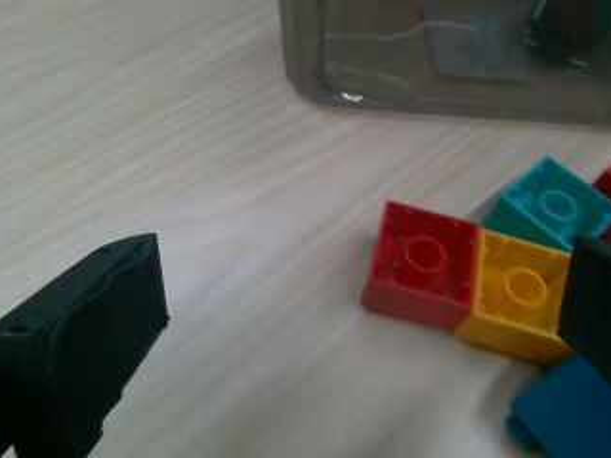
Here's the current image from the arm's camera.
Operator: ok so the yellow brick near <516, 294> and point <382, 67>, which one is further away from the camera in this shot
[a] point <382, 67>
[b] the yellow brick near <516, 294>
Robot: a
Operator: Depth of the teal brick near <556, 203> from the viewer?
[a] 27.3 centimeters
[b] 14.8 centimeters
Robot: b
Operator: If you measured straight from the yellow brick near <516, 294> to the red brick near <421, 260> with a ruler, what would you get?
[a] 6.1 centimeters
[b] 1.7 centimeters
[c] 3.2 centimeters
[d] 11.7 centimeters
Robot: c
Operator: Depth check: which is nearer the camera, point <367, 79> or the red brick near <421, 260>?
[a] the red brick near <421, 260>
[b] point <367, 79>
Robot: a
